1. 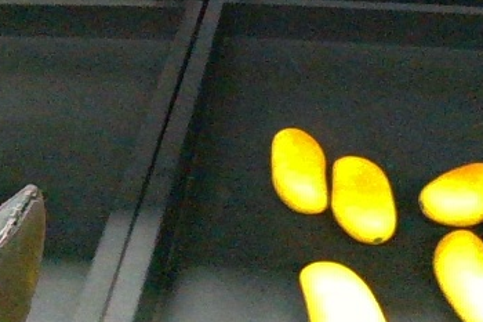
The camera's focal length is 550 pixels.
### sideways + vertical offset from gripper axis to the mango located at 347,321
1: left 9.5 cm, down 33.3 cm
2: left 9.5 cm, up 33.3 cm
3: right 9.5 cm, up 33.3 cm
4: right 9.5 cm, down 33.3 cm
4

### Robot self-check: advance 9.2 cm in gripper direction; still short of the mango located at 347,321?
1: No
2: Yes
2

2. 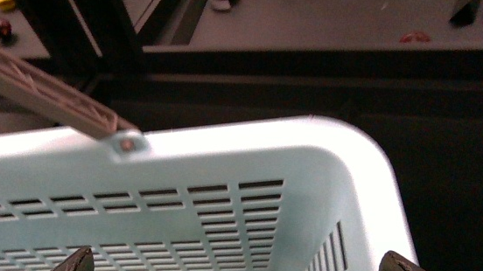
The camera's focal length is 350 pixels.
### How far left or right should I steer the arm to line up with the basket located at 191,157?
Left 1.7 cm

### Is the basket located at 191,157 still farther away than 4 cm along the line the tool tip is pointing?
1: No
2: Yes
2

